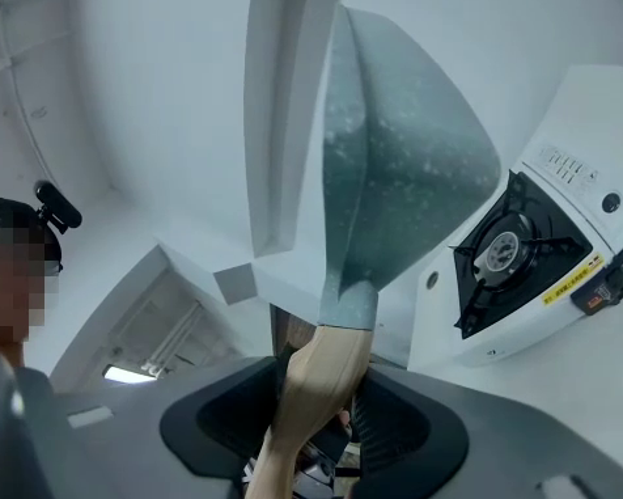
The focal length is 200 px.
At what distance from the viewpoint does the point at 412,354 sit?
0.469 meters

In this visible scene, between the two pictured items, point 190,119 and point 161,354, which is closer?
point 190,119

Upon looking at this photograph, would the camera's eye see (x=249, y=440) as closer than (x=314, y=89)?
Yes

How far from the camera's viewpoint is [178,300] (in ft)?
8.260

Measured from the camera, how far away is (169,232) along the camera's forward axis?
1.051 m

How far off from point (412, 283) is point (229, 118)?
991mm

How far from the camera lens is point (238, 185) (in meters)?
0.734

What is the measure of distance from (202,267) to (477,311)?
1.108 meters

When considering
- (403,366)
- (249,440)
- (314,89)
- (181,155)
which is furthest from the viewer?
(403,366)

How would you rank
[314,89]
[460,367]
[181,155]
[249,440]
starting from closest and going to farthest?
[249,440], [460,367], [314,89], [181,155]

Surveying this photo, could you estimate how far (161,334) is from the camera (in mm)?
2338

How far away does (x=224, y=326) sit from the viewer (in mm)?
2943

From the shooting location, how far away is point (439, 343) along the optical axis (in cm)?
38.2

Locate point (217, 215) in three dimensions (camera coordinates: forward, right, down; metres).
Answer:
(0.926, -0.459, -0.172)

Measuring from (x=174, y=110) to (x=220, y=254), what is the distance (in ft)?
2.285

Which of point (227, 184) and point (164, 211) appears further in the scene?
point (164, 211)

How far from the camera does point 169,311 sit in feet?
7.891

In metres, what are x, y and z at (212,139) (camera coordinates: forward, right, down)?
(0.636, -0.355, -0.401)

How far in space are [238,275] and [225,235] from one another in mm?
232

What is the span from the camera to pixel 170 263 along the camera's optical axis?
1240 mm

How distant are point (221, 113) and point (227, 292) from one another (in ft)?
3.039

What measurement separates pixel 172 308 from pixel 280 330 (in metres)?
1.666

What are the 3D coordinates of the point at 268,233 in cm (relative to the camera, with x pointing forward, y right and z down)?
(108.5, -23.5, -8.8)
